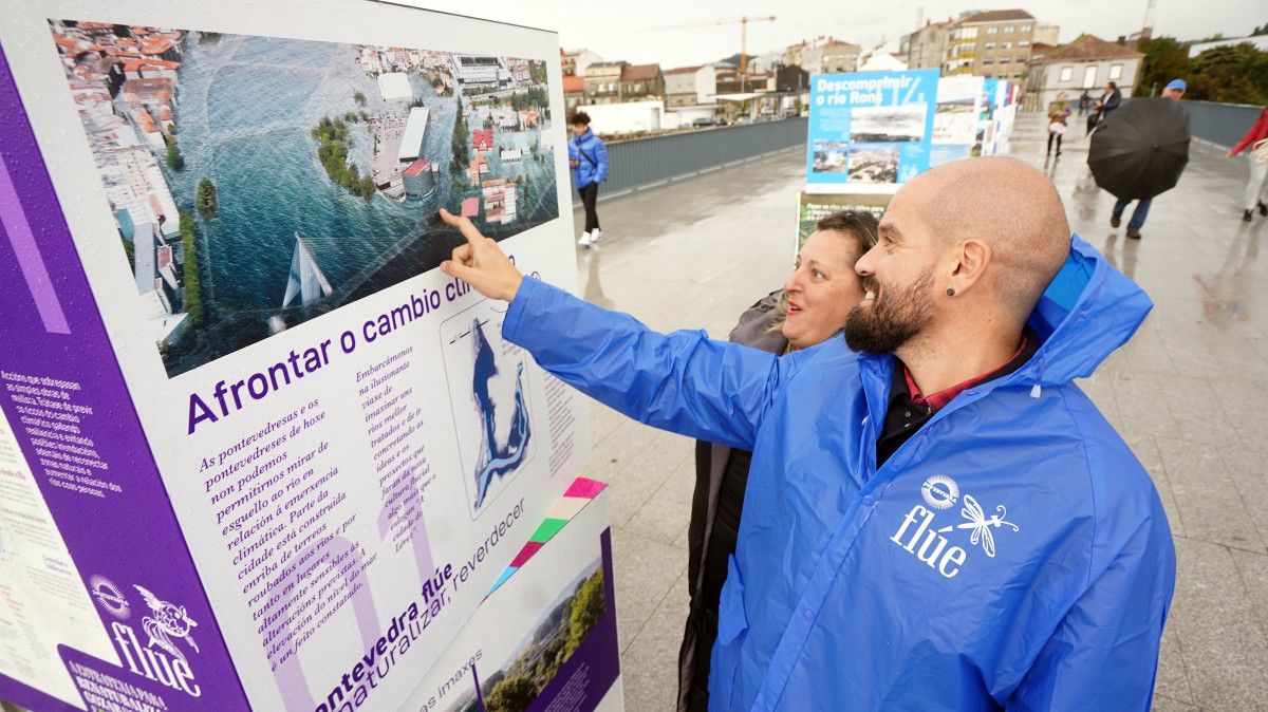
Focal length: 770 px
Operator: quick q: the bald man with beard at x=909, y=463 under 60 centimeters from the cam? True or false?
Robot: false
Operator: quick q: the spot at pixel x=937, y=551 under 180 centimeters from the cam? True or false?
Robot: true
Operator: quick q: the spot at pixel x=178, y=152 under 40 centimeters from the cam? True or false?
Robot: false
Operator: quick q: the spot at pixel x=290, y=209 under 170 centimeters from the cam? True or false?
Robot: true
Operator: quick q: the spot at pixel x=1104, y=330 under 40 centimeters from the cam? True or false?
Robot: false
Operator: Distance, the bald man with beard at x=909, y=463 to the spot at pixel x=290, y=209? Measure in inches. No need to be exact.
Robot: 32 inches
